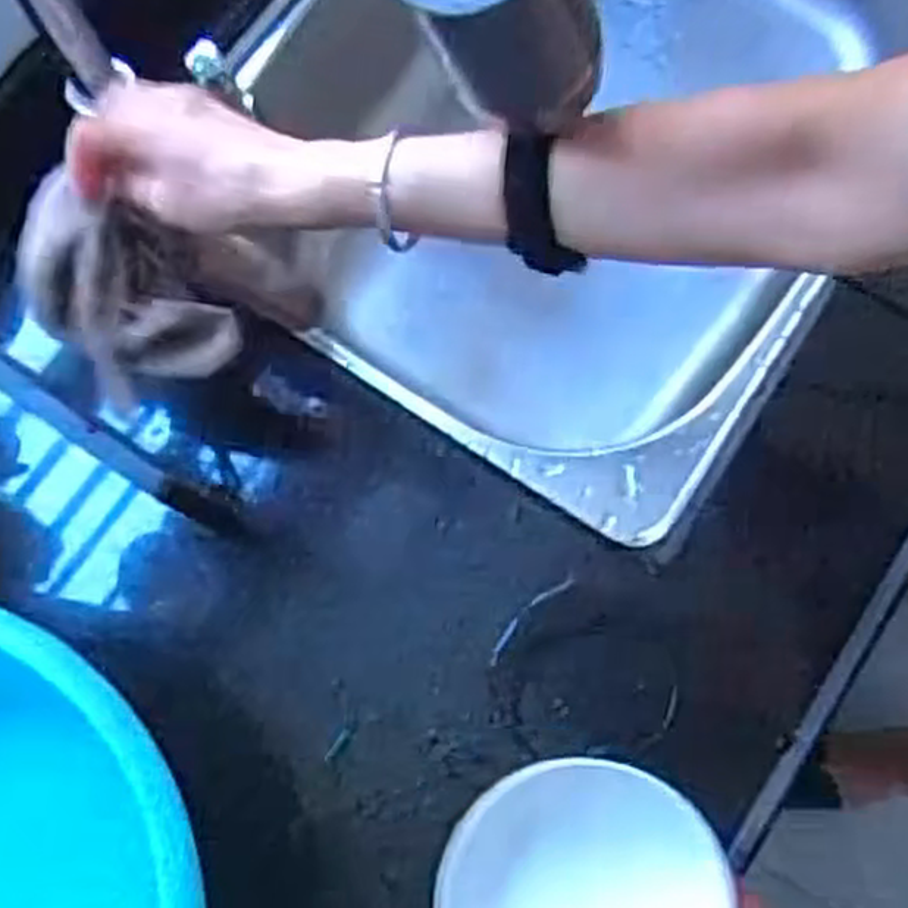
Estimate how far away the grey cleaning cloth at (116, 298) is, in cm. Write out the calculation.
Edges: (43, 179), (226, 370)
Physical span ≈ 13.3 cm
Span in pixels = √((226 − 43)² + (370 − 179)²) = 265 px
Focal length ≈ 1110 px
Depth = focal length × physical span ÷ span in pixels = 1110 × 13.3 ÷ 265 = 55.7 cm
